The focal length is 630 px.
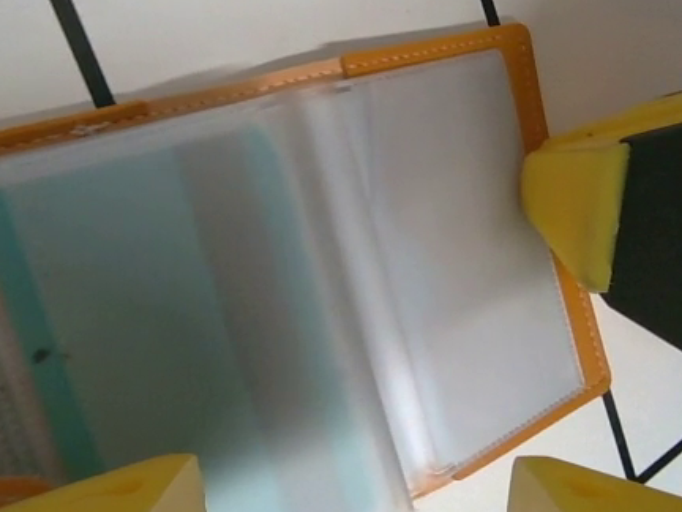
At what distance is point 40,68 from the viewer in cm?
11.7

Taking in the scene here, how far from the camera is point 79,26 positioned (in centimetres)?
12.0

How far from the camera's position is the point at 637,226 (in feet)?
0.406

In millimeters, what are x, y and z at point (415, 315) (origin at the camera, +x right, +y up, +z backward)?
(18, -14, -147)

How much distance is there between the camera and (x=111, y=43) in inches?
4.83

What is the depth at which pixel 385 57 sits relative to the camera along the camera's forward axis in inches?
5.75

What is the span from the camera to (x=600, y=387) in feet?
0.584

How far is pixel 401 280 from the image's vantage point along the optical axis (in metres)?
0.145

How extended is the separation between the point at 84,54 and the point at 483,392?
119 mm

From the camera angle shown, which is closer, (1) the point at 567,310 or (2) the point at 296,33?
(2) the point at 296,33

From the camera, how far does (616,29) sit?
0.182 m

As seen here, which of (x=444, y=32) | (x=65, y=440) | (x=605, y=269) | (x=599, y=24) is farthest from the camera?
(x=599, y=24)

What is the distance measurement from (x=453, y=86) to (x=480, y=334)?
62 millimetres

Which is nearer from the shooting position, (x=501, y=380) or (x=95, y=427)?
(x=95, y=427)

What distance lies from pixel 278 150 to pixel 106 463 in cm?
6.7

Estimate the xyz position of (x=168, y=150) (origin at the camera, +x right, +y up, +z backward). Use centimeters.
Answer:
(-3.2, 1.9, -11.5)

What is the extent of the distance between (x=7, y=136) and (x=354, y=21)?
7.8 centimetres
